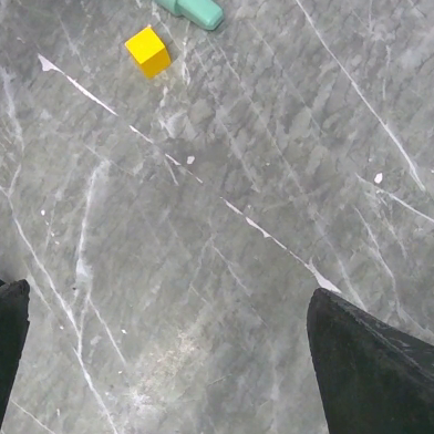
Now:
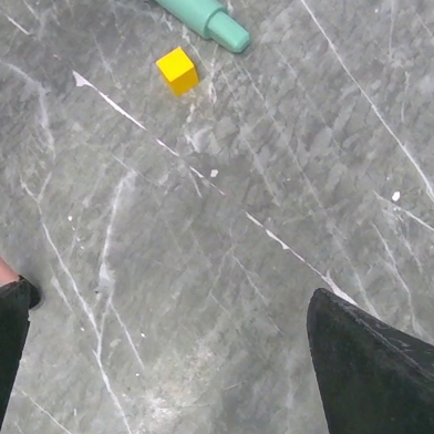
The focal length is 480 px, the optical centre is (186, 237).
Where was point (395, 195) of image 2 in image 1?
[378, 177]
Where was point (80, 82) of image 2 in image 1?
[46, 66]
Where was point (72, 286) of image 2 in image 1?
[48, 283]
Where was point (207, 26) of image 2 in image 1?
[177, 1]
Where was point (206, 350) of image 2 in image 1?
[189, 344]
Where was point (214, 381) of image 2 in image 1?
[198, 375]
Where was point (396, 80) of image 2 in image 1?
[377, 54]
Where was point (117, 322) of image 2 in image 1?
[97, 319]
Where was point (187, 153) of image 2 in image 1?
[162, 139]
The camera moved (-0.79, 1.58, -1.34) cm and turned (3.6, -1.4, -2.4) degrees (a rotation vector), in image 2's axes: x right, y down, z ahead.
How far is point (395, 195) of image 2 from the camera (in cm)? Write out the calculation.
Match in image 1: (378, 177)
Lens distortion: small
With the camera's turn undone = (378, 177) rotated by (-3.6, 1.4, 2.4) degrees = (392, 215)
Parallax in y = 215 − 195 = 20 px
Pixels from centre = 215 − 237 = -22 px
Depth = (focal length × move down − pixels from centre × move ahead) / parallax = (480 × 1.58 − (-22) × (-1.34)) / 20 = (758.4 − 29.48) / 20 = 728.92 / 20 = 36.4 cm
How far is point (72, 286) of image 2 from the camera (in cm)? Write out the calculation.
Match in image 1: (48, 283)
Lens distortion: small
With the camera's turn undone = (48, 283) rotated by (-3.6, 1.4, 2.4) degrees = (57, 308)
Parallax in y = 308 − 286 = 22 px
Pixels from centre = 308 − 237 = 71 px
Depth = (focal length × move down − pixels from centre × move ahead) / parallax = (480 × 1.58 − 71 × (-1.34)) / 22 = (758.4 − (-95.14)) / 22 = 853.54 / 22 = 38.8 cm
